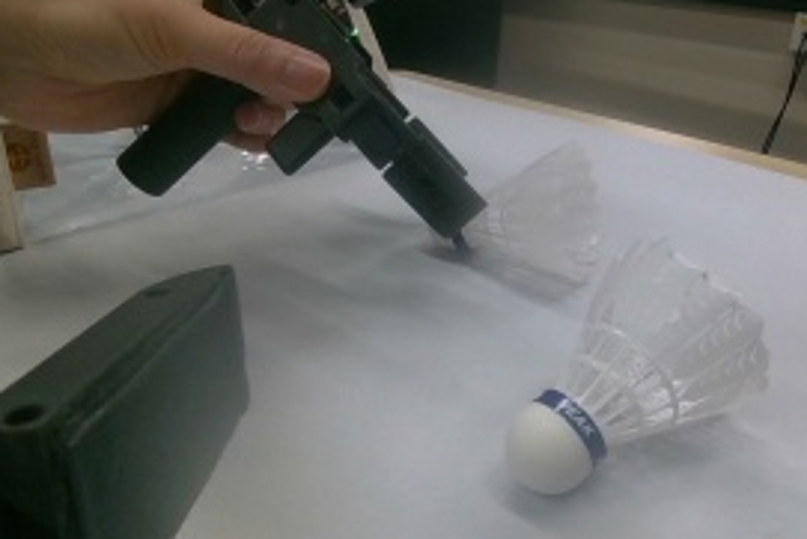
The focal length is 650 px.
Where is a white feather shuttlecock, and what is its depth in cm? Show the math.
Pixel: (531, 236)
Edges: (530, 168), (530, 281)
Size in pixels = 281 - 168 = 113 px
Actual size ≈ 5.3 cm
Depth = focal length × actual size / size in pixels = 650 × 5.3 / 113 = 30.5 cm
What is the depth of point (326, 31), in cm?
24.2
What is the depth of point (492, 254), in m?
0.306
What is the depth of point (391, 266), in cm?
30.4
